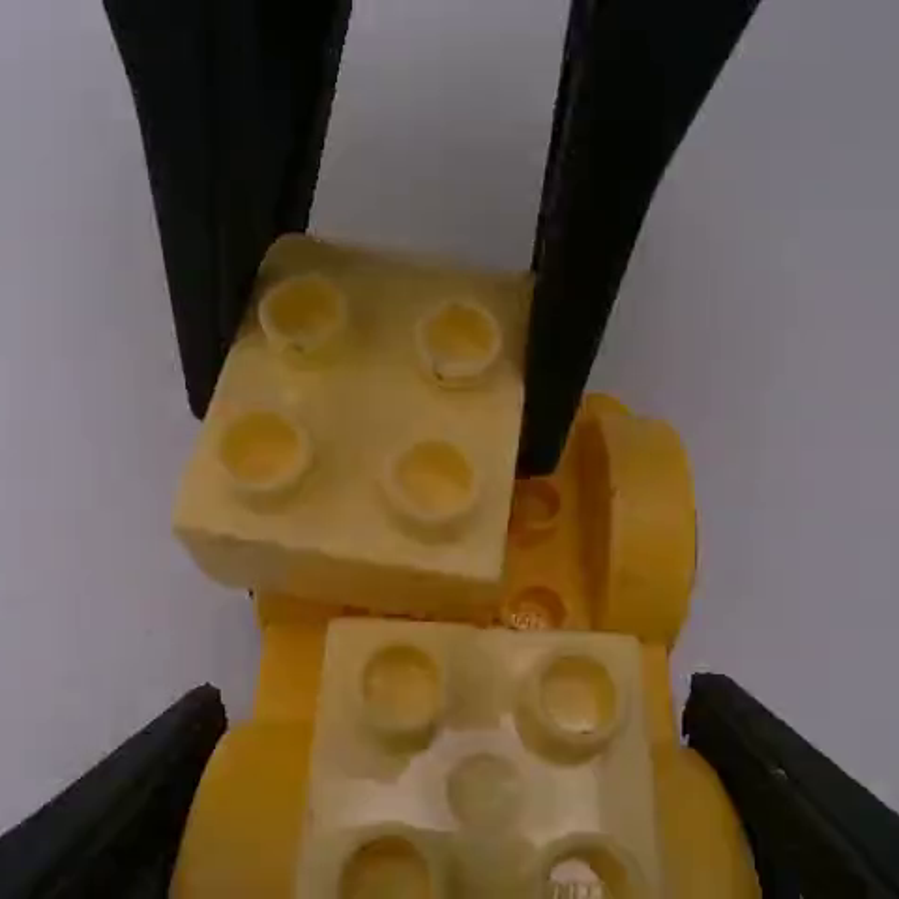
the pale yellow studded block at [482, 793] horizontal offset from tool tip: Right: 0.2 centimeters.
